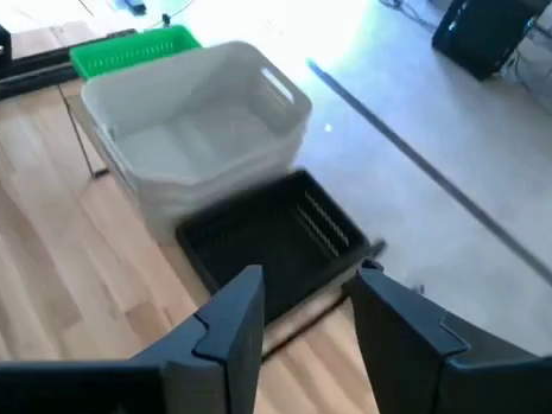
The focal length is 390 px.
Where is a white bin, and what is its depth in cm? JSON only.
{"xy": [200, 113], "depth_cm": 46.9}
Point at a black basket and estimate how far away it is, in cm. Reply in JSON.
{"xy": [281, 229], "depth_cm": 43.5}
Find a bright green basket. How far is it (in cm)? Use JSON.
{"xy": [105, 57], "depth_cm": 49.0}
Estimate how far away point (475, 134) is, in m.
2.168
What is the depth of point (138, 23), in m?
0.871
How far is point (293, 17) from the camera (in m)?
2.571
